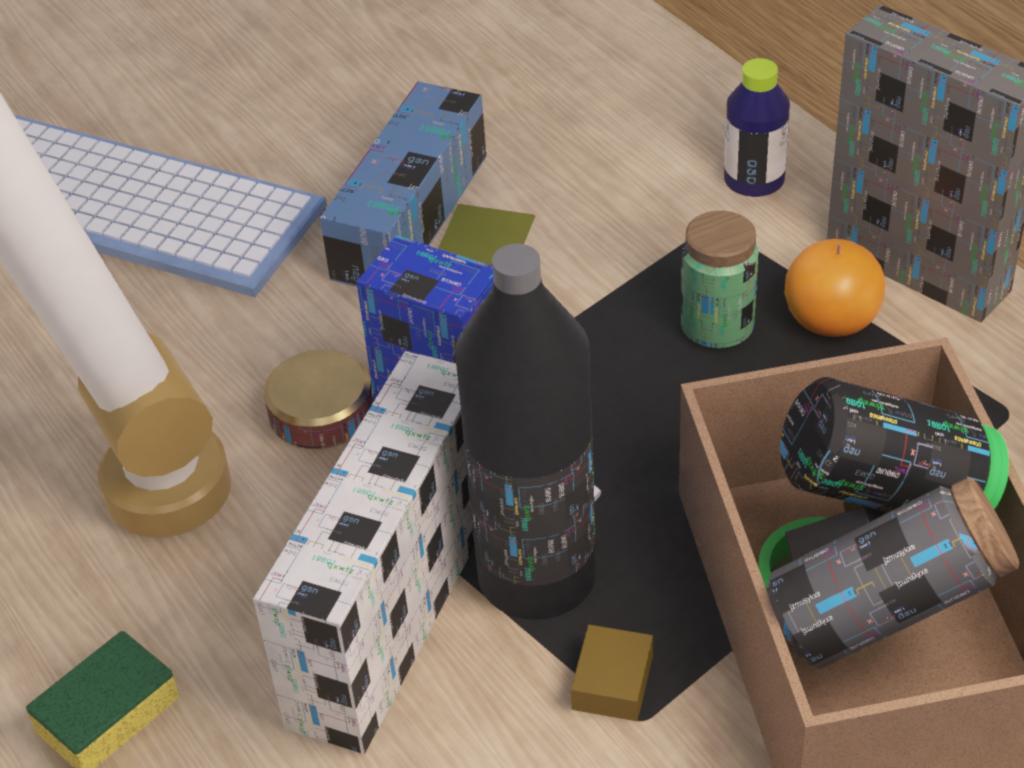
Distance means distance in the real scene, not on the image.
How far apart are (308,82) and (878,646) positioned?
0.83 m

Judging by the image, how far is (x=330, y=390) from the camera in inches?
58.42

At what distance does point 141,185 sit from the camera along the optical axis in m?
1.70

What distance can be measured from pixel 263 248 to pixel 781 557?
0.54 meters

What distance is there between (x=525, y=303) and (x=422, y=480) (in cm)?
16.1

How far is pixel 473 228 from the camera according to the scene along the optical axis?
1661 mm

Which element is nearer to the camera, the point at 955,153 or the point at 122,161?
the point at 955,153

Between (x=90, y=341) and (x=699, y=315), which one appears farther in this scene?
(x=699, y=315)

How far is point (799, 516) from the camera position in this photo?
1410 mm

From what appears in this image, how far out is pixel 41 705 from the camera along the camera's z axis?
1.29 m

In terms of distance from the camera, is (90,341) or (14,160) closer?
(14,160)

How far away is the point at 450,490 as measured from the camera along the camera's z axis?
132.3 cm

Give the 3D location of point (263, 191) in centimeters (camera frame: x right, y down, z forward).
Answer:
(-22.4, -17.3, 168.9)

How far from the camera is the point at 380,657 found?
1.27 meters

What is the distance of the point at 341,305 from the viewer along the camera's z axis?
1603 mm

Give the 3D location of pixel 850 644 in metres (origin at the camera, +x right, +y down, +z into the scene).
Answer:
(0.215, 0.165, 1.190)

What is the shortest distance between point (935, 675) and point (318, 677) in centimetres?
42.8
